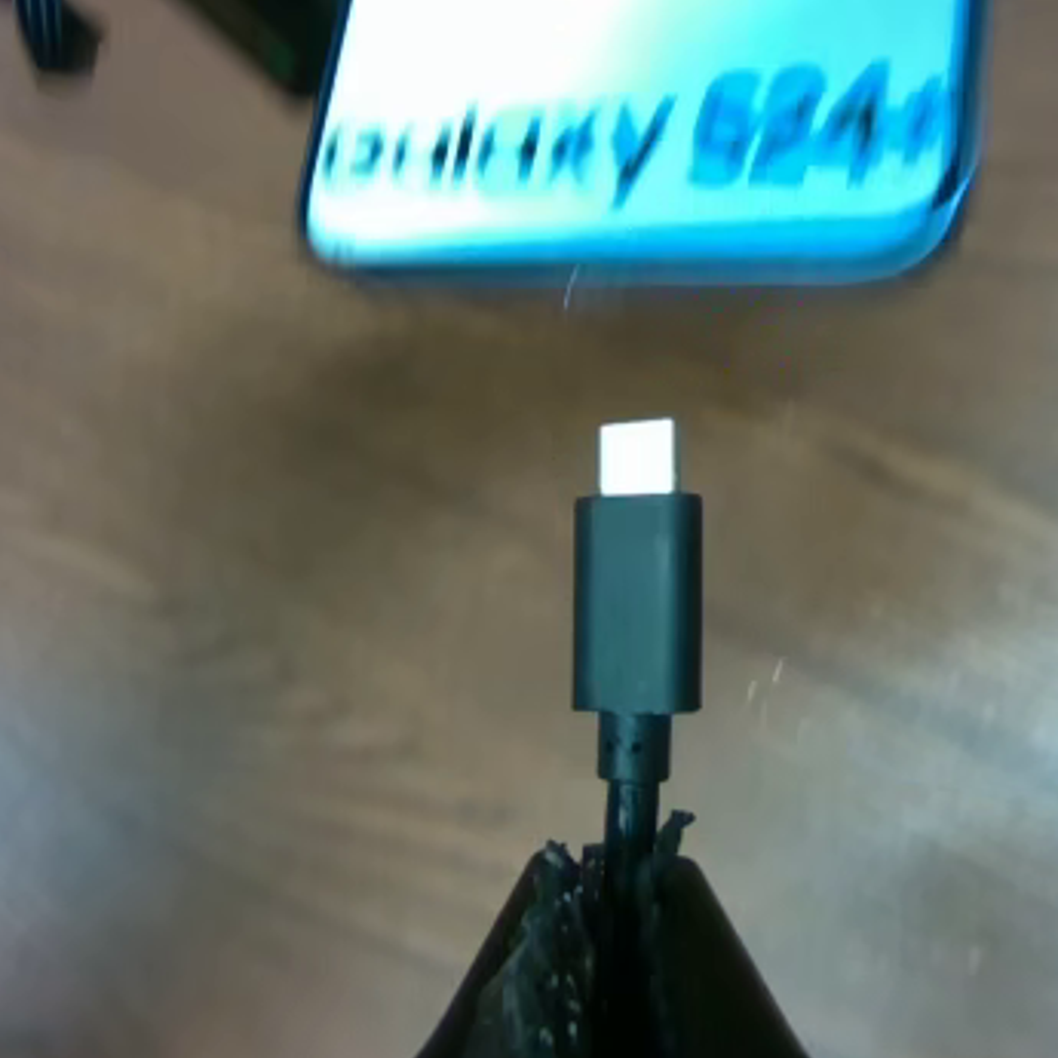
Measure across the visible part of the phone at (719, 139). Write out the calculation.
Actual size ≈ 7.2 cm
Opposite edges: (314, 139), (979, 139)
Apparent size = 979 − 314 = 665 px
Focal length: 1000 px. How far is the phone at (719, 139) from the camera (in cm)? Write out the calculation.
Depth = focal length × actual size ÷ apparent size = 1000 × 7.2 ÷ 665 = 10.8 cm
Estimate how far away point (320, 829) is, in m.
0.356
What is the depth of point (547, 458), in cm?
37.1
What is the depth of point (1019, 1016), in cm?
26.6
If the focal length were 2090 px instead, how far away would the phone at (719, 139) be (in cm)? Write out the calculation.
Depth = focal length × actual size ÷ apparent size = 2090 × 7.2 ÷ 665 = 22.6 cm
